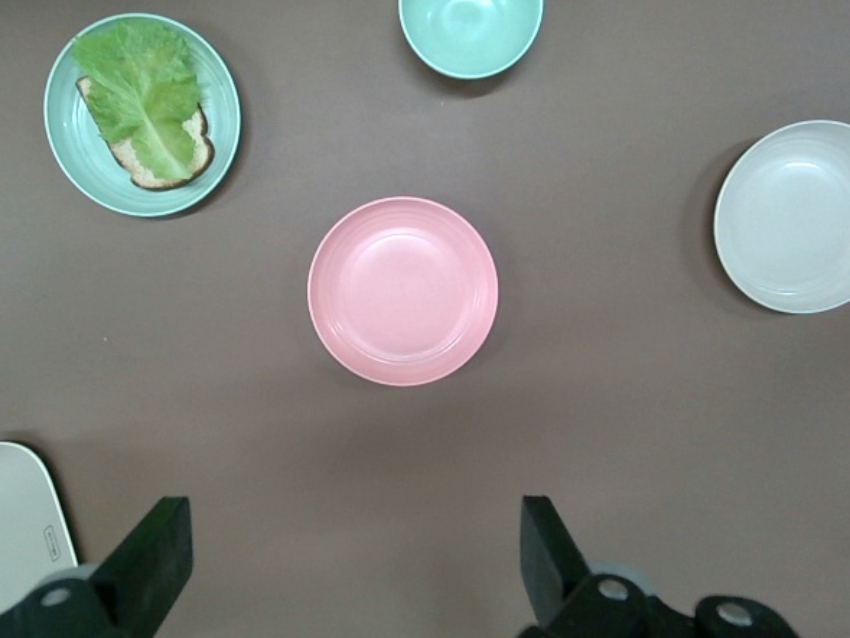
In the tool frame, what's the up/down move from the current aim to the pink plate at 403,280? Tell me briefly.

Move 4.2 centimetres up.

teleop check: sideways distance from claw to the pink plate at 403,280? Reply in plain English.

2.1 centimetres to the right to line up with the pink plate at 403,280.

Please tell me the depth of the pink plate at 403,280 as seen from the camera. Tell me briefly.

Roughly 59.5 centimetres.

